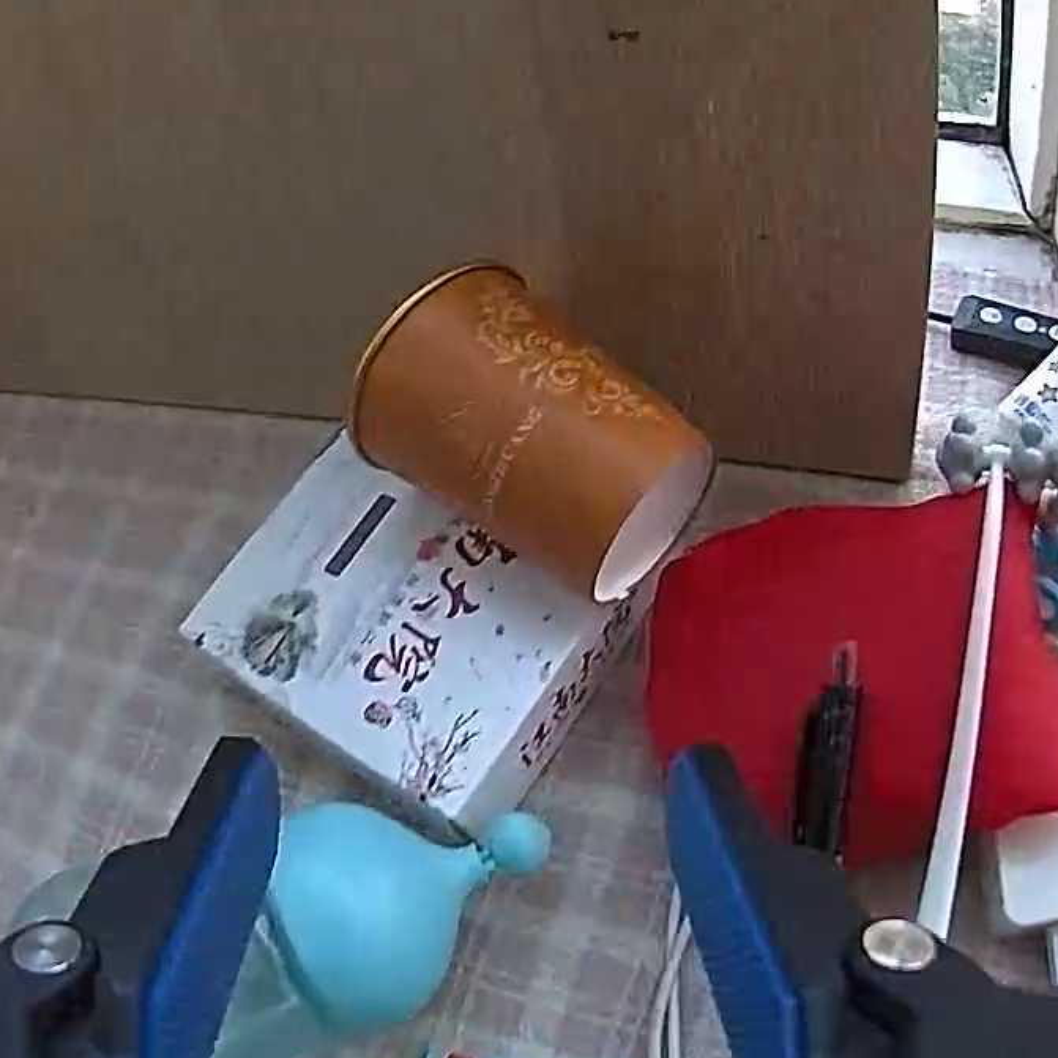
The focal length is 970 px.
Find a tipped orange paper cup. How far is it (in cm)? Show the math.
Location: (532, 437)
Edge pixels: (470, 521), (586, 342)
Span in pixels = sqrt((586 - 470)**2 + (521 - 342)**2) = 213 px
True span ~ 5.6 cm
Distance = focal length * true span / span in pixels = 970 * 5.6 / 213 = 25.5 cm
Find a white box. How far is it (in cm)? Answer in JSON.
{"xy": [406, 658], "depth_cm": 27.8}
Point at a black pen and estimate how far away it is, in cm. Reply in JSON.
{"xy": [831, 737], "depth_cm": 21.6}
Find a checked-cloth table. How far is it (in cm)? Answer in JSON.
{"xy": [27, 500], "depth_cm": 42.1}
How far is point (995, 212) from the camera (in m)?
0.337
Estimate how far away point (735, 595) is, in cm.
25.6
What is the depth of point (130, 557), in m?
0.382
